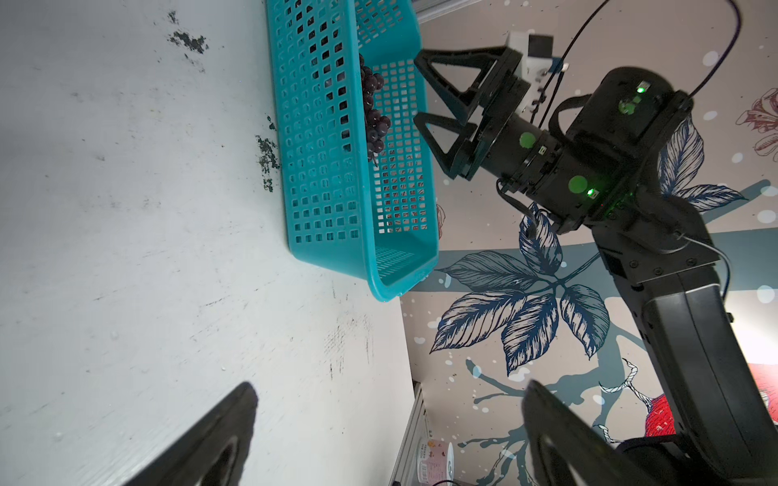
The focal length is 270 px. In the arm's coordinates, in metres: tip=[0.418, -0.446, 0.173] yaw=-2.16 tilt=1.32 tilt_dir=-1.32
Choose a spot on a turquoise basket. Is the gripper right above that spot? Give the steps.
Turquoise basket: at (360, 208)
Spot straight below the gripper: (122, 374)
Offset right in the image ≈ 0.062 m
Offset up in the image ≈ 0.100 m
Image right, in the arm's axes = (cos(yaw), sin(yaw)) = (cos(-2.16), sin(-2.16)) = (-0.556, -0.831)
Image up, in the arm's axes = (-sin(yaw), cos(yaw)) = (0.831, -0.556)
Move = offset right · image right + offset up · image up = 0.062 · (-0.556, -0.831) + 0.100 · (0.831, -0.556) = (0.049, -0.107) m
Target = tip + move = (0.418, -0.446) + (0.049, -0.107) = (0.467, -0.553) m
Distance to move = √(0.049² + (-0.107)²) = 0.118 m
Lined up (within 0.02 m)? 0.118 ≥ 0.02, so no
